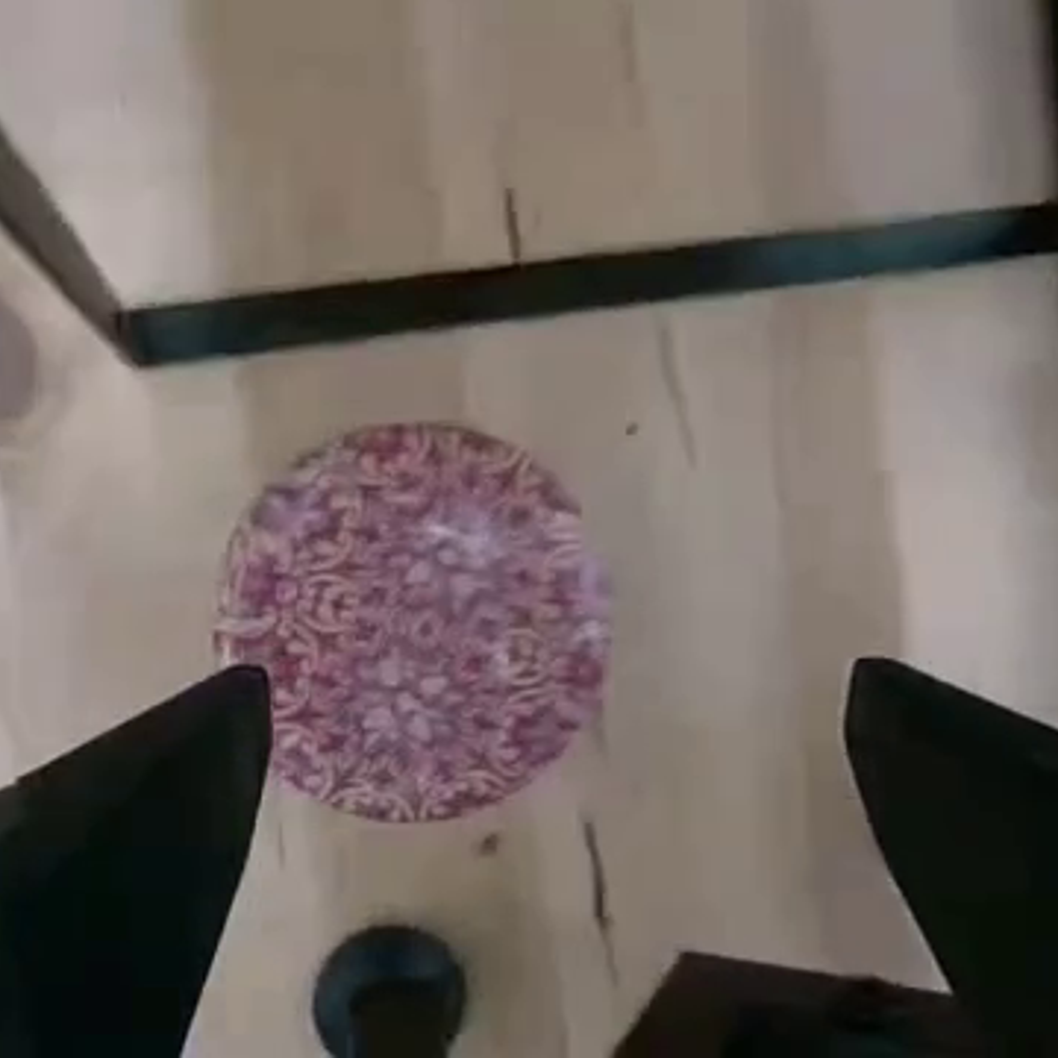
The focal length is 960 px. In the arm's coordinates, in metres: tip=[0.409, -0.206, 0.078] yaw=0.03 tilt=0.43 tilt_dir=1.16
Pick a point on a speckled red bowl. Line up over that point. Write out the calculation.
Speckled red bowl: at (412, 592)
Going straight down, the gripper lands at: (496, 665)
Offset right in the image ~ -0.013 m
Offset up in the image ~ 0.011 m
Image right, in the arm's axes = (cos(yaw), sin(yaw)) = (cos(0.03), sin(0.03)) = (1.000, 0.030)
Image up, in the arm's axes = (-sin(yaw), cos(yaw)) = (-0.030, 1.000)
Move = offset right * image right + offset up * image up = -0.013 * (1.000, 0.030) + 0.011 * (-0.030, 1.000) = (-0.013, 0.011) m
Target = tip + move = (0.409, -0.206) + (-0.013, 0.011) = (0.396, -0.195) m
Length of the move = sqrt((-0.013)**2 + 0.011**2) = 0.017 m
Lined up before the move (within 0.02 m)? 0.017 < 0.02, so yes
